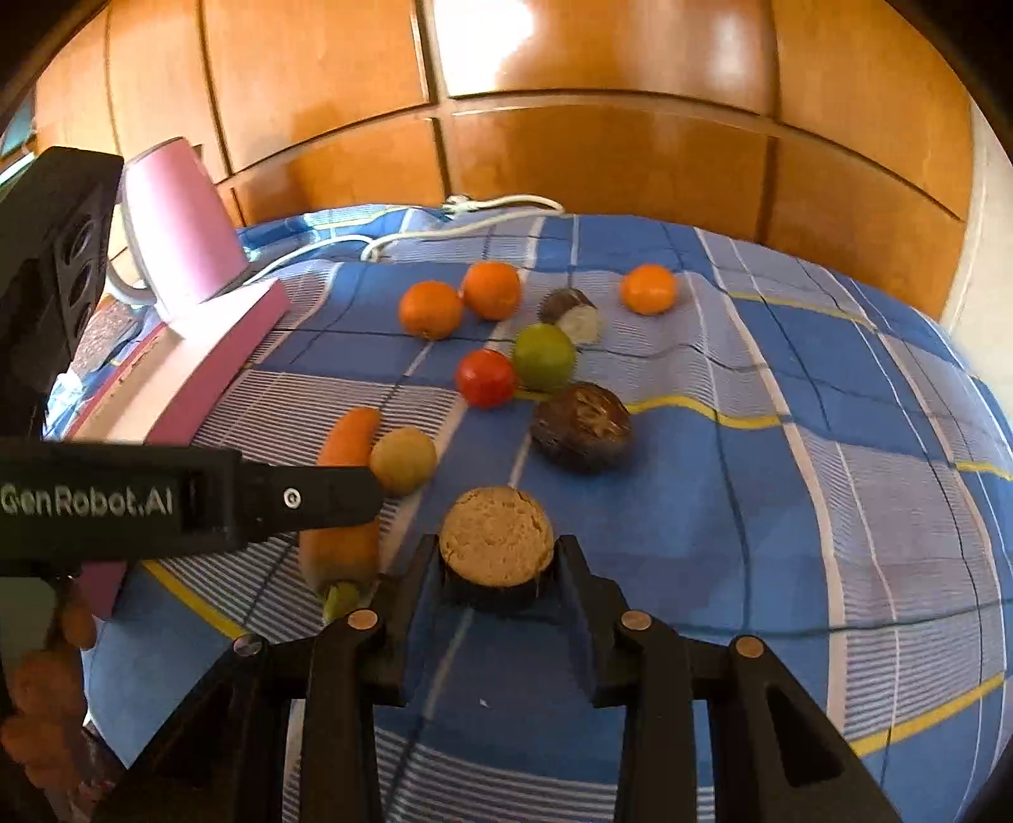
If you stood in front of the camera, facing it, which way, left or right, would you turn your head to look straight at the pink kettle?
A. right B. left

A

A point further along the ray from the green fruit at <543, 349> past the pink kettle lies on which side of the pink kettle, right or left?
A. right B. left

B

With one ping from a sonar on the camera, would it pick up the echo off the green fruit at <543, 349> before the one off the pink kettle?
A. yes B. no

A

